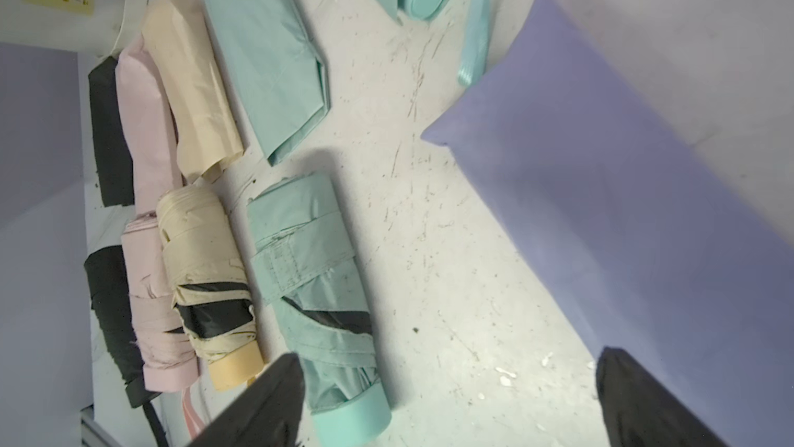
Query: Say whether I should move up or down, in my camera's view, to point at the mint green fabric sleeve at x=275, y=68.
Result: Up
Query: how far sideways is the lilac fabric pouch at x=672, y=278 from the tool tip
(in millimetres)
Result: 92mm right
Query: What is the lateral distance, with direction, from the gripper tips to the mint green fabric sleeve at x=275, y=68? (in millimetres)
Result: 132mm left
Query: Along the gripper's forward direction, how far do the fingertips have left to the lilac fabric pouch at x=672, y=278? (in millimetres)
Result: 51mm
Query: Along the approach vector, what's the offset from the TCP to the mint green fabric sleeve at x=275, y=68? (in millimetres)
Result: 205mm
